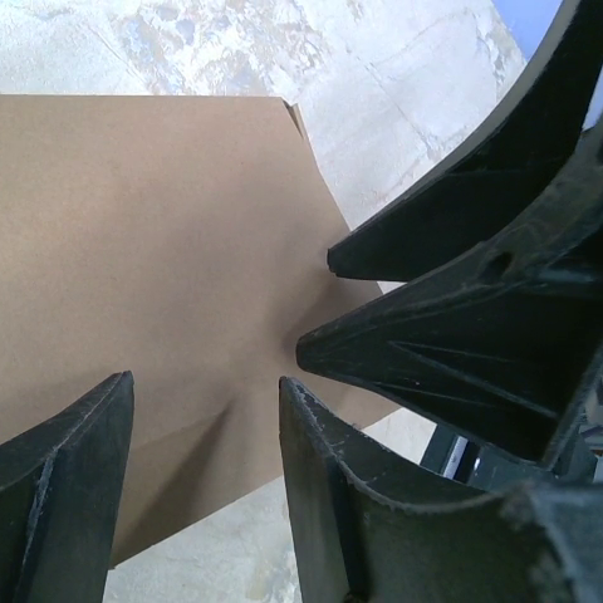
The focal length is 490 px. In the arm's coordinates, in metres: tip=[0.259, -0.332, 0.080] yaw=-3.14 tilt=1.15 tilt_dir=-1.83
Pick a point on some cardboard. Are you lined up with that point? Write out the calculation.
Cardboard: pixel (35, 245)
Going straight down, the gripper lands at: (180, 389)
Gap right in the image ≈ -0.048 m
Gap up in the image ≈ 0.045 m
Image right, in the arm's axes = (cos(yaw), sin(yaw)) = (cos(-3.14), sin(-3.14)) = (-1.000, -0.002)
Image up, in the arm's axes = (-sin(yaw), cos(yaw)) = (0.002, -1.000)
Move = gap right × image right + gap up × image up = -0.048 × (-1.000, -0.002) + 0.045 × (0.002, -1.000) = (0.048, -0.045) m
Goal = tip + move = (0.259, -0.332) + (0.048, -0.045) = (0.307, -0.377) m
Distance to move = √(0.048² + (-0.045)²) = 0.066 m
Lined up (within 0.02 m)? 0.066 ≥ 0.02, so no
